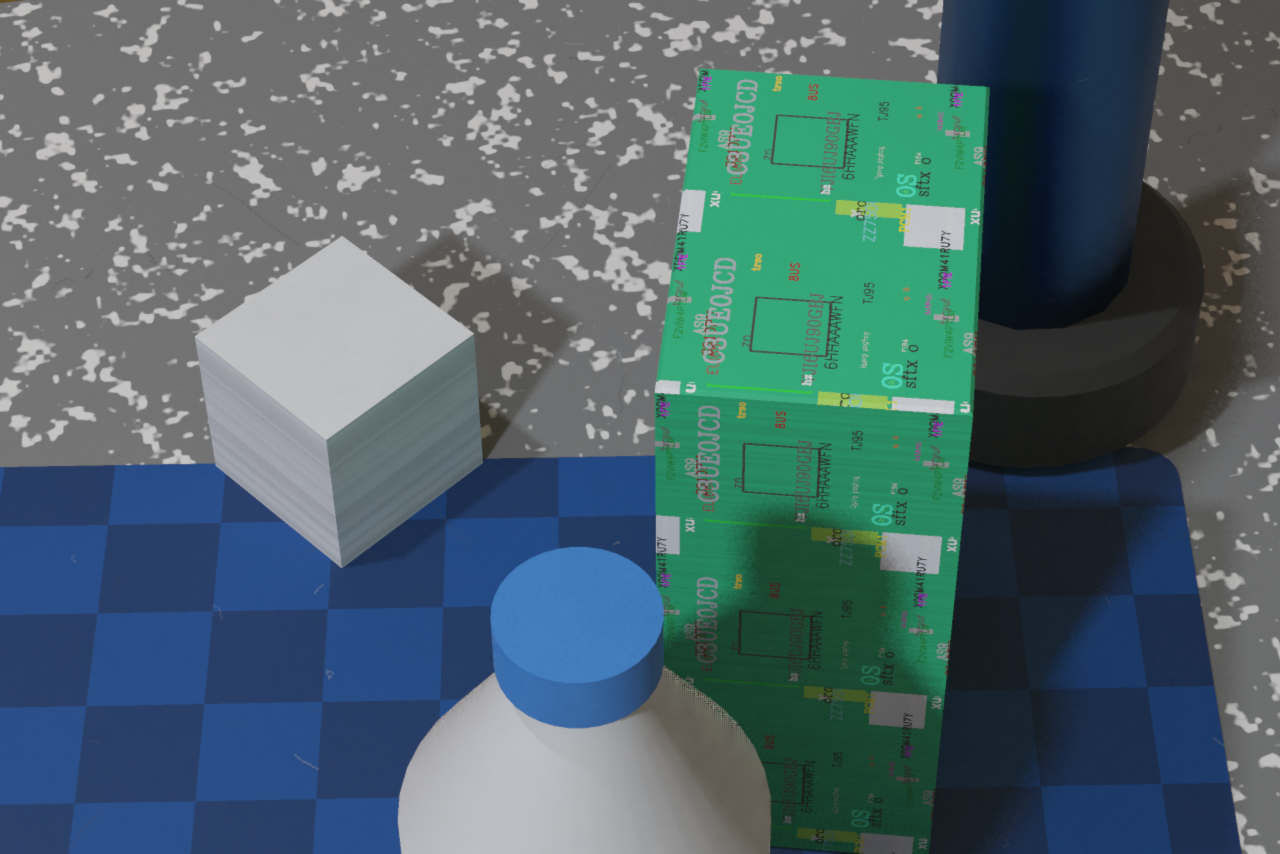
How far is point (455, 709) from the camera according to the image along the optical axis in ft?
1.991

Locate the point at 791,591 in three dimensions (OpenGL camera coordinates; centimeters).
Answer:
(3.2, -3.5, -68.9)

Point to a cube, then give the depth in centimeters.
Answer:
[341, 399], 79.1 centimeters

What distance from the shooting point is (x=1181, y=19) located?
0.953 metres

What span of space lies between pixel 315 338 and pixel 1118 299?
20.4 cm

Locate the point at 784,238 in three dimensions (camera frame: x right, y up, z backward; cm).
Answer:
(3.0, 3.9, -67.4)

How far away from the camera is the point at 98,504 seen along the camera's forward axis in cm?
83.3

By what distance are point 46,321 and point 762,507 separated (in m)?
0.281

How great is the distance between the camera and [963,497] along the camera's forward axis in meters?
0.661

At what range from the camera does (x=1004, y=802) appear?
76.9 cm

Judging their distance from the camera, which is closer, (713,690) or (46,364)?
(713,690)

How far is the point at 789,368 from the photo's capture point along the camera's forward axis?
2.131 ft

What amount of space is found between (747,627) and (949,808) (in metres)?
0.097

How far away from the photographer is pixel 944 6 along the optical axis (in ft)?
2.540

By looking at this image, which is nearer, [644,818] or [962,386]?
[644,818]

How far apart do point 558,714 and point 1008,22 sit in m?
0.258

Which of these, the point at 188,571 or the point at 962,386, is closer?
the point at 962,386

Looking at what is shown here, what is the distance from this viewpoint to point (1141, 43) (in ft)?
2.490
